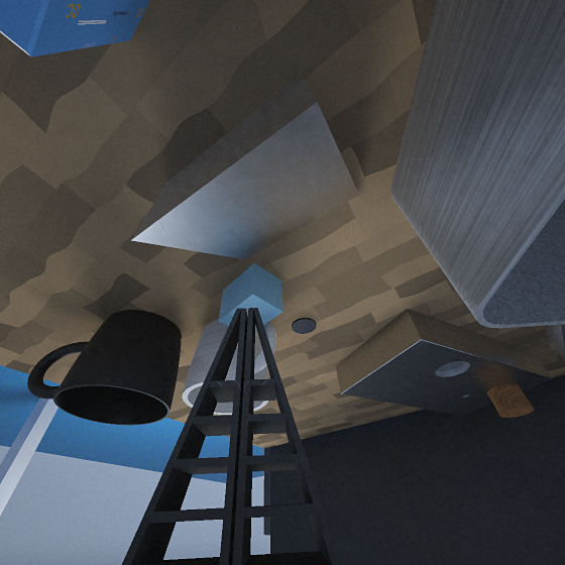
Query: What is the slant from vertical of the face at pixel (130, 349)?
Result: 4 degrees
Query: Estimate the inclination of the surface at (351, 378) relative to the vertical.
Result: 1 degree
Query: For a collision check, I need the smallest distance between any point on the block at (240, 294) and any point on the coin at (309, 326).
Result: 5 cm
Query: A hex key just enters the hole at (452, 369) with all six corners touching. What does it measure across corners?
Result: 3 cm
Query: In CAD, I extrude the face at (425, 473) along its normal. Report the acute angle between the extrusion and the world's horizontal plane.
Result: 0 degrees
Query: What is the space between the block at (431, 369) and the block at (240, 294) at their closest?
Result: 13 cm
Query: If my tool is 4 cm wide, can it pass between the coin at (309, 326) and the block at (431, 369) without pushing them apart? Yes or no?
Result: Yes
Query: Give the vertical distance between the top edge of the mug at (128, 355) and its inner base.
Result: 7 cm
